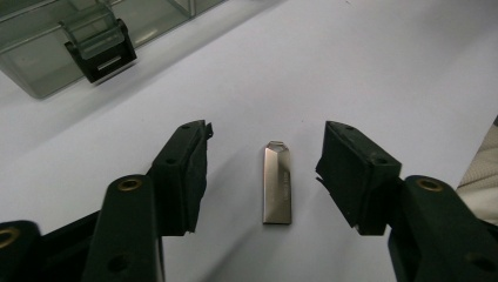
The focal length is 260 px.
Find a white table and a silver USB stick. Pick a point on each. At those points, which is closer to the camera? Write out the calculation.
White table: pixel (364, 71), depth ≈ 15.9 cm
Silver USB stick: pixel (277, 182), depth ≈ 11.9 cm
Depths: 11.9 < 15.9
Answer: silver USB stick
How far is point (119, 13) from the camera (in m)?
0.12
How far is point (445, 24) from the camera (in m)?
0.19
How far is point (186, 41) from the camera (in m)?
0.15
